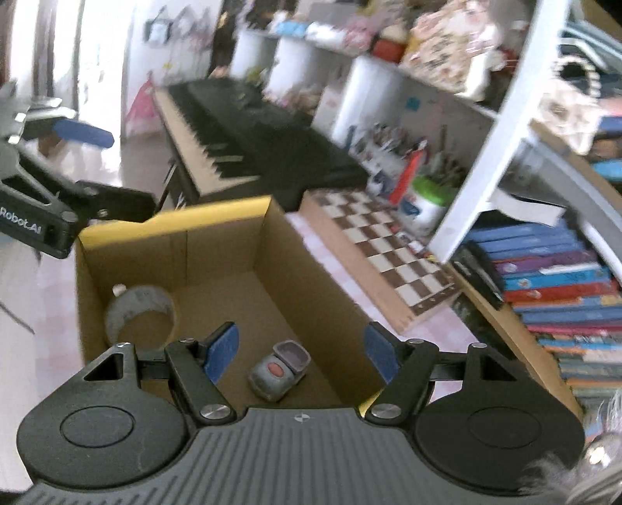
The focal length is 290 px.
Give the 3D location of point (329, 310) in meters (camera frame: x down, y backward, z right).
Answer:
(0.049, -0.266, 0.028)

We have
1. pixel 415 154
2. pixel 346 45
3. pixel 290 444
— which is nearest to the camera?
pixel 290 444

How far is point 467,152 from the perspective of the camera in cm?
58.9

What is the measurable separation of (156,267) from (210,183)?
25.4 cm

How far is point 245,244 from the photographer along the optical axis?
343 mm

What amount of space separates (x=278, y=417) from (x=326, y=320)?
0.22 metres

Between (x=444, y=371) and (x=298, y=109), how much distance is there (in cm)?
92.1

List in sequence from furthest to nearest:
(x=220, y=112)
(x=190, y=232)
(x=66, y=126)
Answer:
(x=220, y=112), (x=190, y=232), (x=66, y=126)

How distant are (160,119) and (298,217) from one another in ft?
2.02

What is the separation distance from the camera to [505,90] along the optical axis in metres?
0.32

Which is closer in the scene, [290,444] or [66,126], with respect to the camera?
[290,444]

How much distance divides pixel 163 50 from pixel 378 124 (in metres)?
2.02

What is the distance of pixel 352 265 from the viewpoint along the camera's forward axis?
0.42 metres

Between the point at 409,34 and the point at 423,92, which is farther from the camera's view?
the point at 423,92

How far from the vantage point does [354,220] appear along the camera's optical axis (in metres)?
0.47

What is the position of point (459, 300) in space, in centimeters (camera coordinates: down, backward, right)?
(7.9, -47.7, 29.5)

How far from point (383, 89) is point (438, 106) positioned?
0.521 feet

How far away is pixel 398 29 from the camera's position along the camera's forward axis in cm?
44.6

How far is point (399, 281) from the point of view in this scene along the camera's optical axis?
0.38 metres

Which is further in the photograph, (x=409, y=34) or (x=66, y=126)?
(x=409, y=34)

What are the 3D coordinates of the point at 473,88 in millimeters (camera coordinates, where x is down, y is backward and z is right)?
(-258, -328, 264)

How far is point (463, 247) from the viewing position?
0.45 metres

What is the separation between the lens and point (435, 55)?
347 mm
